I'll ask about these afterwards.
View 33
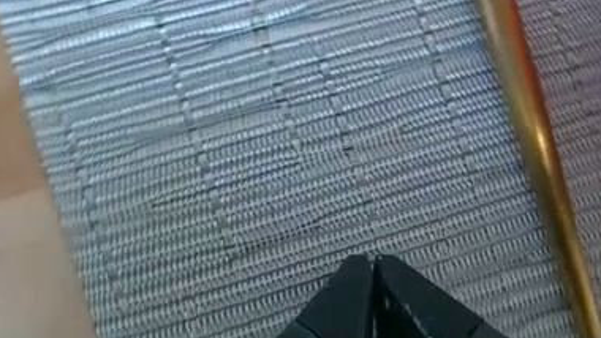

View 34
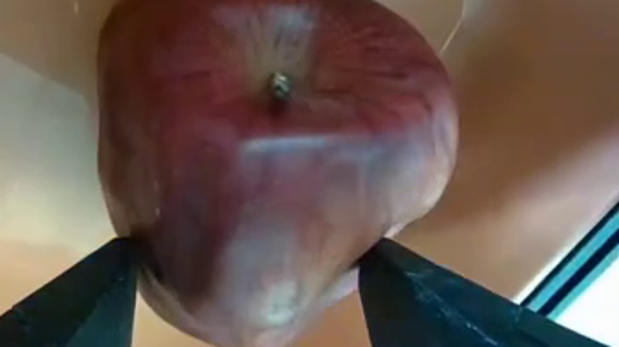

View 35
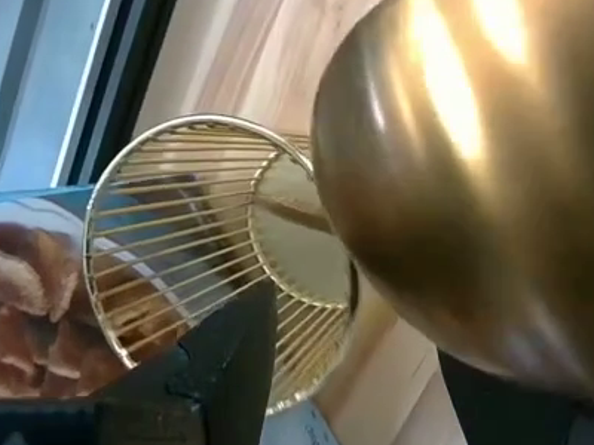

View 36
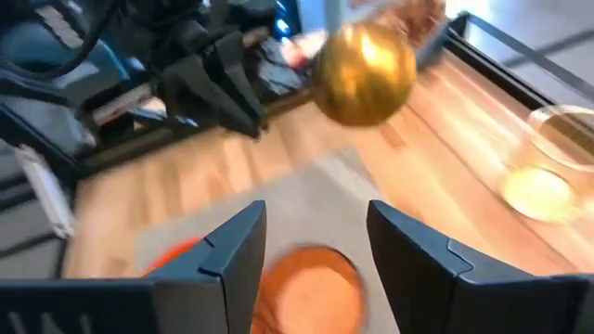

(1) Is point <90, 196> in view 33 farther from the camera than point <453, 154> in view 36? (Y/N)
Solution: N
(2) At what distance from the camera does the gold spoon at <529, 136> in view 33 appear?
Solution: 109 mm
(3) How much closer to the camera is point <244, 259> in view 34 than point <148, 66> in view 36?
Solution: 145 mm
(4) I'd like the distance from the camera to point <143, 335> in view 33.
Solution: 106 mm
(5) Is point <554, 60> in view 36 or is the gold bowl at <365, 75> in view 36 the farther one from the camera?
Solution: Point <554, 60> in view 36
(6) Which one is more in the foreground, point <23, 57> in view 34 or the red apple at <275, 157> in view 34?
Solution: The red apple at <275, 157> in view 34
